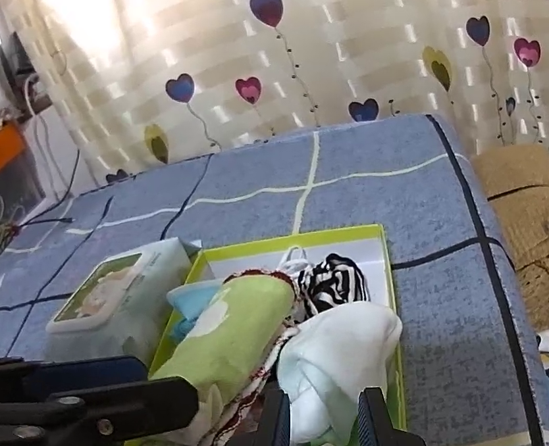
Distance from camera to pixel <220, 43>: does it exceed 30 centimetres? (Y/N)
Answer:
Y
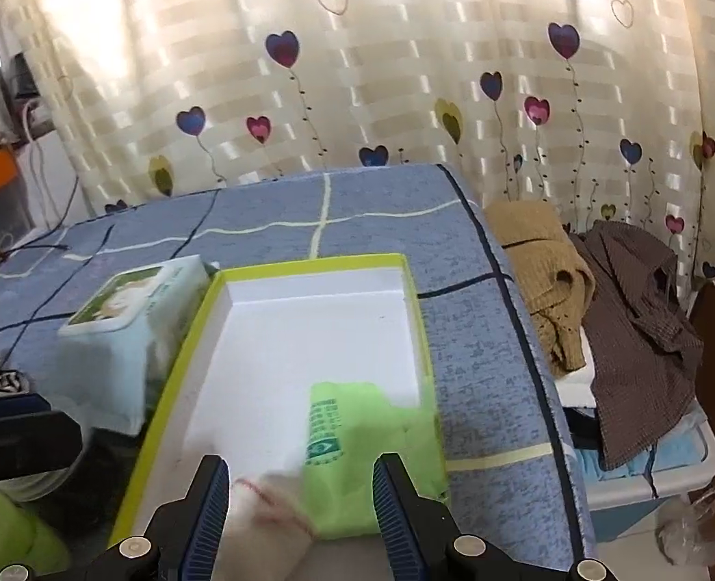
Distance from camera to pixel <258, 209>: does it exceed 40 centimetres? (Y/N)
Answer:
Y
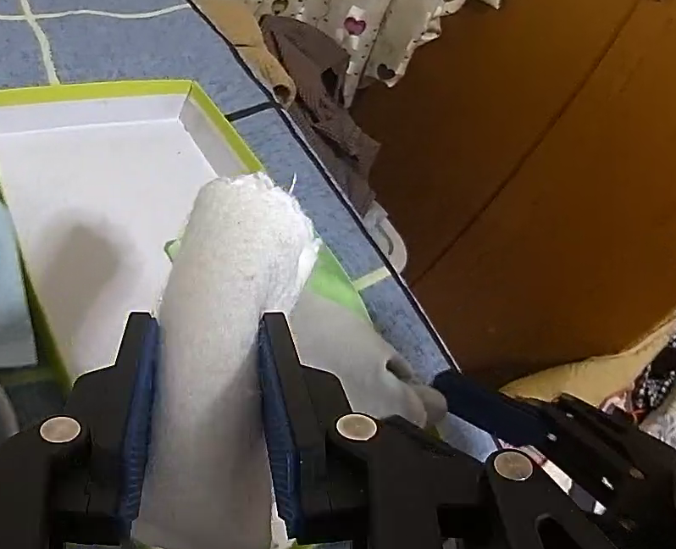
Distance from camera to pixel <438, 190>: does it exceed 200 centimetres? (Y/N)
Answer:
N
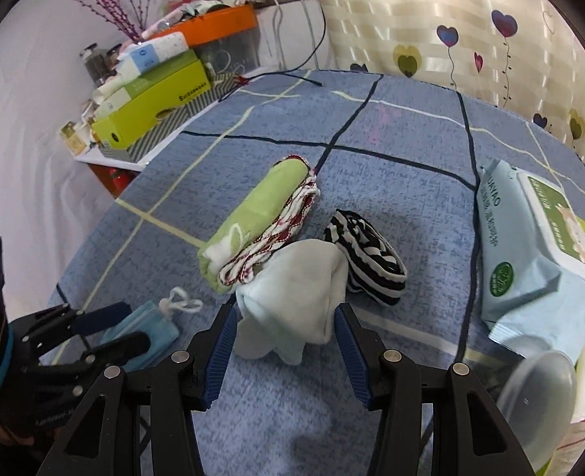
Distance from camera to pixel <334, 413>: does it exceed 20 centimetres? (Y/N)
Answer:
N
